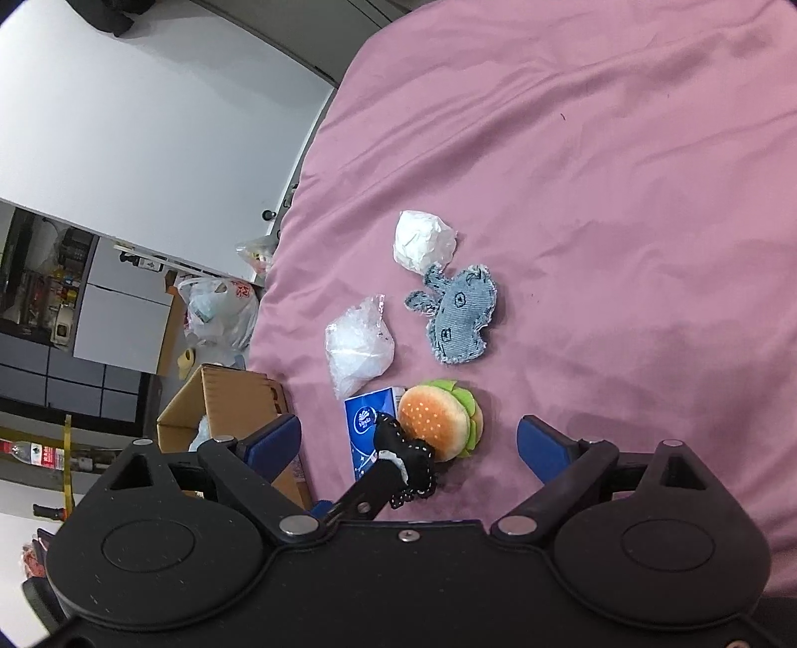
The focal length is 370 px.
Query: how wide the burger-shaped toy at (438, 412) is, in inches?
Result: Somewhere near 2.0 inches.
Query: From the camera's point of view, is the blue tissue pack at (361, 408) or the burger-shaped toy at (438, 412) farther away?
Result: the blue tissue pack
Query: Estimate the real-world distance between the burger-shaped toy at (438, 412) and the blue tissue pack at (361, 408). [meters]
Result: Roughly 0.084 meters in a straight line.
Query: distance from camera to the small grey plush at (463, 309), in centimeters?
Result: Its depth is about 21.7 centimeters.
